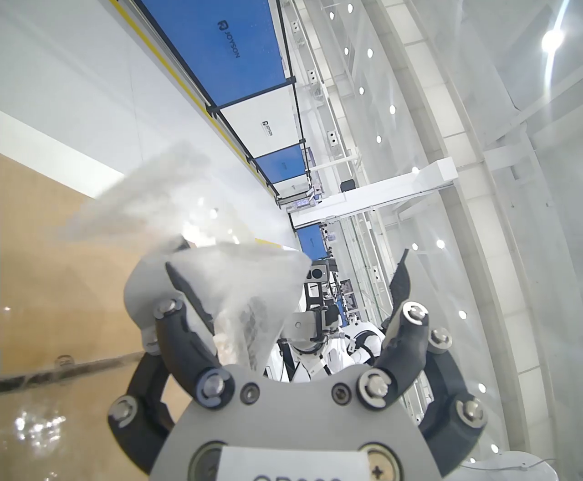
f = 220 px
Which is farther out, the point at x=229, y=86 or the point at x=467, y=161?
point at x=467, y=161
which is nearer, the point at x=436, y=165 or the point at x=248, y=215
point at x=248, y=215
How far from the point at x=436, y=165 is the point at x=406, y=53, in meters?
3.70
